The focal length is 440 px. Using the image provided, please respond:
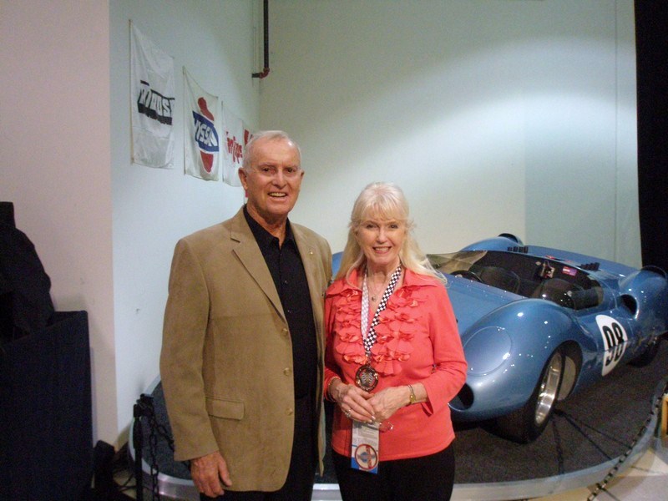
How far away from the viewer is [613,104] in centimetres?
638

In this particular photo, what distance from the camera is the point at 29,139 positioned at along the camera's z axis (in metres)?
2.19

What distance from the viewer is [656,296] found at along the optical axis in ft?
10.4

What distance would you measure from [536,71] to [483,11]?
1153 mm

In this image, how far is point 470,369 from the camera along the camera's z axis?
2.05 m

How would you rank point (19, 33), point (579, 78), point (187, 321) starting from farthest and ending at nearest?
point (579, 78) > point (19, 33) > point (187, 321)

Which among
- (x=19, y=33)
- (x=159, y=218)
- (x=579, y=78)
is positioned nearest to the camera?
(x=19, y=33)

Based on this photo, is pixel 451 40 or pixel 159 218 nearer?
pixel 159 218

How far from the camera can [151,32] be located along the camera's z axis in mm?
2748

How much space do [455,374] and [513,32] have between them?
650 centimetres

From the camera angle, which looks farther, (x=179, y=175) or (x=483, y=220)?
(x=483, y=220)

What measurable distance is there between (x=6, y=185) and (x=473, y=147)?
573 centimetres

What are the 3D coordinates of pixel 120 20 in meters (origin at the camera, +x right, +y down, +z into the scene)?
(-1.13, -1.22, 2.31)

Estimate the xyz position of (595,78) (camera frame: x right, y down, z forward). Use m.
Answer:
(3.79, -2.48, 6.32)

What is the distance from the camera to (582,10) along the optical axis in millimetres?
6227

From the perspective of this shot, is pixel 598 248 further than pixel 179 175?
Yes

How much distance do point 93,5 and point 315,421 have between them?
88.2 inches

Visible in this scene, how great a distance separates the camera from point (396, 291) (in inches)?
50.8

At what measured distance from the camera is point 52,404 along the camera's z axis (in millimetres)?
1802

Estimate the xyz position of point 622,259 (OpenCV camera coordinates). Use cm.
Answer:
(433, 13, 656)

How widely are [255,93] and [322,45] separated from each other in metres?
1.25

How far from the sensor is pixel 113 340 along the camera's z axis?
7.47 feet

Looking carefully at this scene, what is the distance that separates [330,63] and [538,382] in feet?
18.7
